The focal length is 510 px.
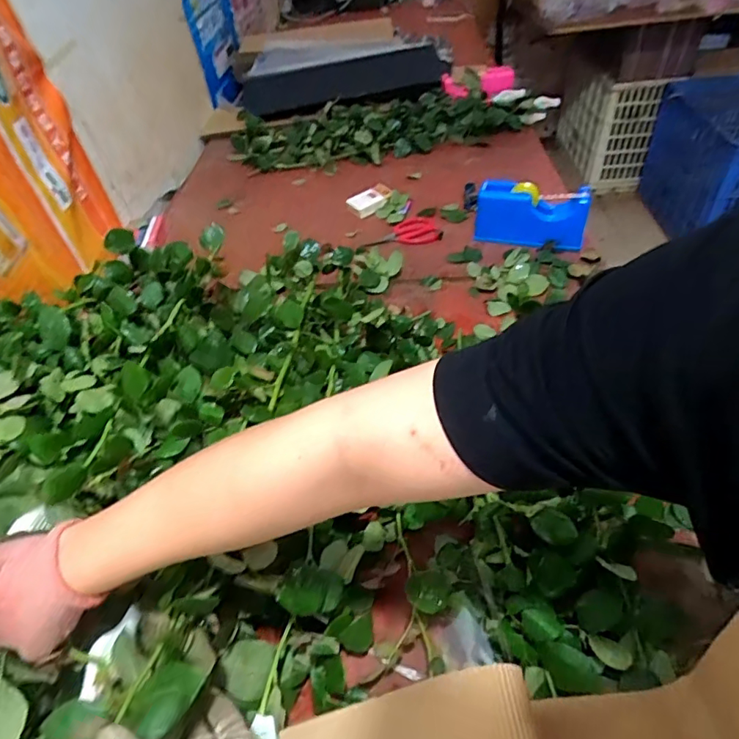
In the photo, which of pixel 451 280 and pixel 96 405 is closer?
pixel 96 405

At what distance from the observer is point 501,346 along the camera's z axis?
0.264m

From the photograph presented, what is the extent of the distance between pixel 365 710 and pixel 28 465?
1.396ft

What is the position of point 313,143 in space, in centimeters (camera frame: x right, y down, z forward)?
(-16.2, -65.4, 146.7)

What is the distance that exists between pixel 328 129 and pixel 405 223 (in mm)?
566

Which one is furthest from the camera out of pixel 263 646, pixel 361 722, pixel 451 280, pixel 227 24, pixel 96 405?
pixel 227 24

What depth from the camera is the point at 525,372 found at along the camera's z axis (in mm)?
247

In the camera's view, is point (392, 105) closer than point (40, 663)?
No

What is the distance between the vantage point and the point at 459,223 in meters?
1.086

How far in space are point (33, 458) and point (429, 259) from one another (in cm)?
72.9

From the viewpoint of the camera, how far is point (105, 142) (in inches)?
42.41

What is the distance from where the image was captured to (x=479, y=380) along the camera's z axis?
258 mm

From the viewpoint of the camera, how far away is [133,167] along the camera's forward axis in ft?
3.935

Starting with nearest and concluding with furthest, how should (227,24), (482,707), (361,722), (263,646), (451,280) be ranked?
1. (482,707)
2. (361,722)
3. (263,646)
4. (451,280)
5. (227,24)

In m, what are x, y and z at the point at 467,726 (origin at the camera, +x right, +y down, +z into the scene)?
(0.061, 0.224, 0.319)

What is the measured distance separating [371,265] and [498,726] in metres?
0.776

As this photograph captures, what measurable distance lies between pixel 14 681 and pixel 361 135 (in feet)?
4.693

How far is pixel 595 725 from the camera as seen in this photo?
1.290 feet

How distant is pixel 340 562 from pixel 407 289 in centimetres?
57.0

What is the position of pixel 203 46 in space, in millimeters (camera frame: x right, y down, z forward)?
(-585, -1138, 1789)

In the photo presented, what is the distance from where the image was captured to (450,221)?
108.6cm

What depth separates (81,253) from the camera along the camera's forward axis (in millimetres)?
953

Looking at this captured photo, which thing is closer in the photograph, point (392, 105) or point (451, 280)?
point (451, 280)
